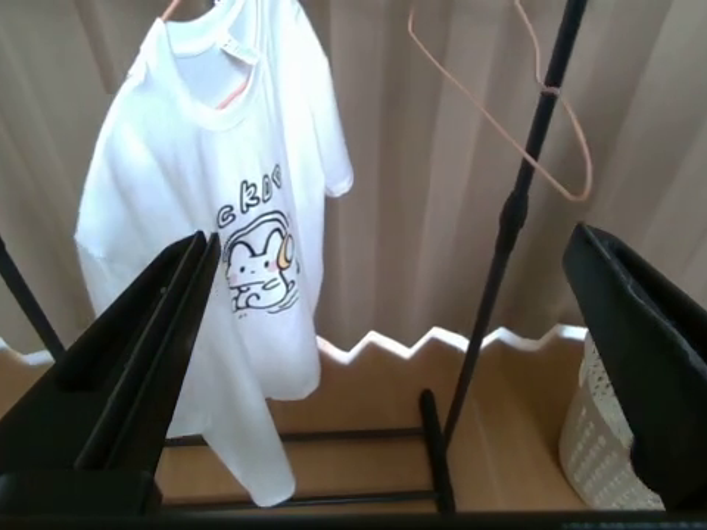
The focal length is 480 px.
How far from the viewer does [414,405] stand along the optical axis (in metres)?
1.352

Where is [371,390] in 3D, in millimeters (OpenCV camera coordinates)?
(53, 360, 1384)

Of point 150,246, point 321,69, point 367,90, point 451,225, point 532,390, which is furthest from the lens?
point 532,390

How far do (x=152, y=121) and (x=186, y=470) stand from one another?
1048mm

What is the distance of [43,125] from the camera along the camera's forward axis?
925mm

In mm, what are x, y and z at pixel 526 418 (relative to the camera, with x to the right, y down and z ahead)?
(480, 425, 1330)

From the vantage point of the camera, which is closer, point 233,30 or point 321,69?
point 233,30

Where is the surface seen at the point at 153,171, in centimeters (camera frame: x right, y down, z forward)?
(-17.2, -8.1, 41.4)

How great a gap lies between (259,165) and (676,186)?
102.4 cm

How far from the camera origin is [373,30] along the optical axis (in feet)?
2.816

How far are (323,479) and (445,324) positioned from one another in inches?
22.26

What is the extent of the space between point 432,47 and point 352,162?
0.276 meters

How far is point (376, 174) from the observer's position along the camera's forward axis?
1.073 meters

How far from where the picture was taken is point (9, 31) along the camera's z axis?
2.653 ft

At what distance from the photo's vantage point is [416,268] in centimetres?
125.7

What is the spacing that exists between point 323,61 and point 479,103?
394mm

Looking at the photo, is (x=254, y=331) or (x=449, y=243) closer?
(x=254, y=331)

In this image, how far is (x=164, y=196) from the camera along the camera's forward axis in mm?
432

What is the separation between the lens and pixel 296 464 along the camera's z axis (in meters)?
1.223

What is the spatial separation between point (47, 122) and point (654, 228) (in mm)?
1405

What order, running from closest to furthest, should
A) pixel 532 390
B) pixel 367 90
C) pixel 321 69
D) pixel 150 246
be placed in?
pixel 150 246
pixel 321 69
pixel 367 90
pixel 532 390

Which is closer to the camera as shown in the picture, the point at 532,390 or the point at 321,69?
the point at 321,69

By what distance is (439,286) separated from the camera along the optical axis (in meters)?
1.334
